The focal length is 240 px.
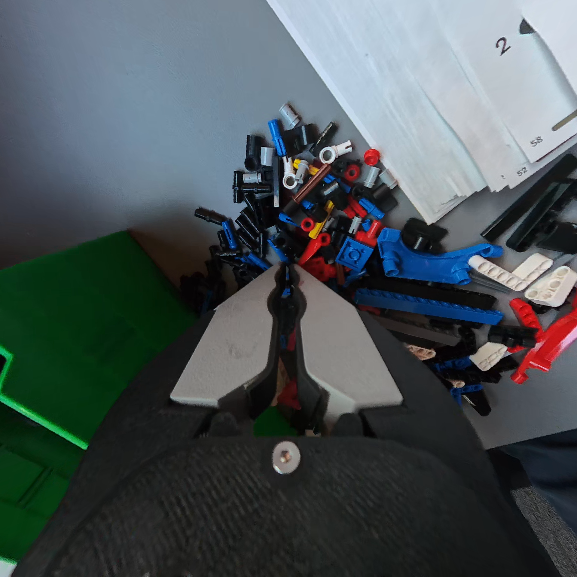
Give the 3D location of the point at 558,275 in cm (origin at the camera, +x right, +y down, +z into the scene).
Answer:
(16.0, -0.8, 14.3)

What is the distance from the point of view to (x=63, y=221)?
0.152 meters

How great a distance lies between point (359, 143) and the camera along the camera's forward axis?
0.121m

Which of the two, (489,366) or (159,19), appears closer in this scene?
(159,19)

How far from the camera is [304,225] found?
13.6 cm

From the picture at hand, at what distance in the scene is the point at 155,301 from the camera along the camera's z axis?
0.484 feet

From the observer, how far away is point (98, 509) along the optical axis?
1.69 inches

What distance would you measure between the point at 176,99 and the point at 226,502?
0.155m

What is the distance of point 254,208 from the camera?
13.2 centimetres

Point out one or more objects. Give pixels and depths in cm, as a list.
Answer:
- grey table (109, 109): 12.0 cm

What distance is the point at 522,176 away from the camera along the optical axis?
111mm

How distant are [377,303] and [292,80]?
0.125m

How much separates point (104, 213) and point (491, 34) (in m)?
0.205

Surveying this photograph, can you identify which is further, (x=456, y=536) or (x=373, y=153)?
(x=373, y=153)

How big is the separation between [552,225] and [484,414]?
16.8 cm

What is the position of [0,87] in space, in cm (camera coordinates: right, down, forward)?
(-14.0, -9.8, 11.8)

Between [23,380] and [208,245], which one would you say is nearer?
[23,380]

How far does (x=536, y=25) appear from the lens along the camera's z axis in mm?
89
